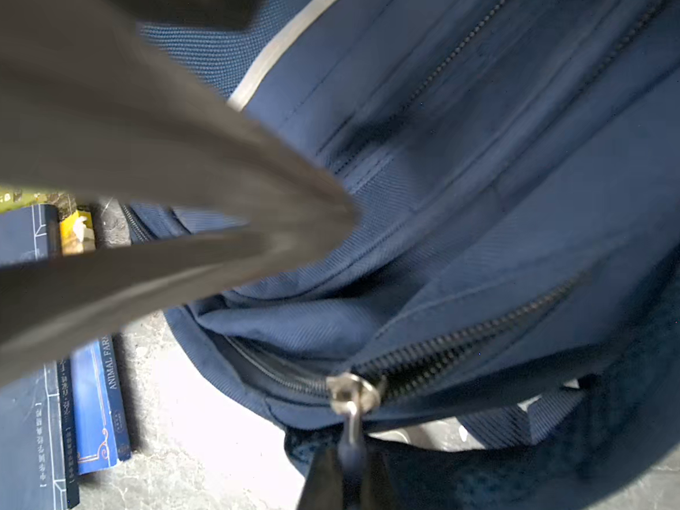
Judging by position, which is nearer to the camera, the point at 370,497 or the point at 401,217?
the point at 370,497

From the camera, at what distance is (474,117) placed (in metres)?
0.114

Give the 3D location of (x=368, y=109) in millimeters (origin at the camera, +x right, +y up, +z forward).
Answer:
(9, 43, 121)

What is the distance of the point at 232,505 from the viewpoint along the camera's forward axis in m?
0.235

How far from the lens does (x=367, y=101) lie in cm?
12.0

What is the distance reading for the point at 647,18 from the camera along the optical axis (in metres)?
0.098

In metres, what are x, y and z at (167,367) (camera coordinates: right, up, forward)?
(-0.109, -0.066, 0.255)

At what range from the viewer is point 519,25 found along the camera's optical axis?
109 mm

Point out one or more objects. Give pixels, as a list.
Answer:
- backpack [565, 150]

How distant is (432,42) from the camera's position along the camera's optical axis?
115 mm

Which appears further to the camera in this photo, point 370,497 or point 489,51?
point 489,51

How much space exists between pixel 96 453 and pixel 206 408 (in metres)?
0.077

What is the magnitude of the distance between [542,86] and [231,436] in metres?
0.231

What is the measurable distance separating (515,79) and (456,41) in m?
0.021

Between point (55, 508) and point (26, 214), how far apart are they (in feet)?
0.576

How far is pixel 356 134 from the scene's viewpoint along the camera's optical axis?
12.3 centimetres

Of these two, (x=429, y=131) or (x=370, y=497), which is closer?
(x=370, y=497)

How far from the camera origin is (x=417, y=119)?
0.395 feet
